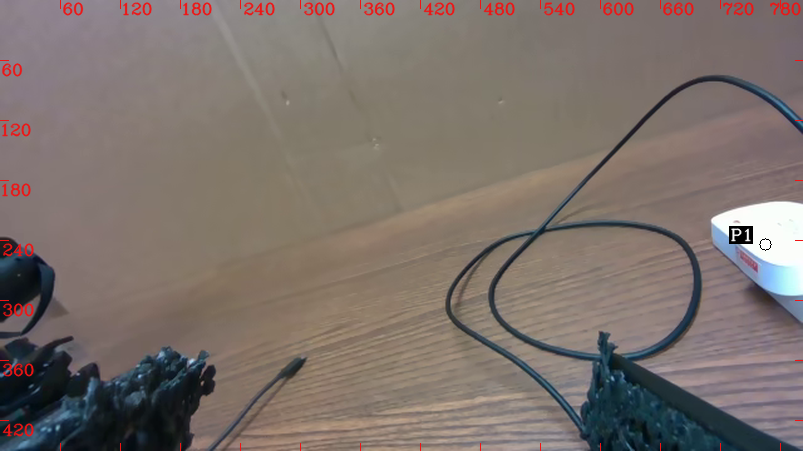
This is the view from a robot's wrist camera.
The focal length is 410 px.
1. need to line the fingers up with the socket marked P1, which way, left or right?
Right
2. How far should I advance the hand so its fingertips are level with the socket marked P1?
16.0 cm
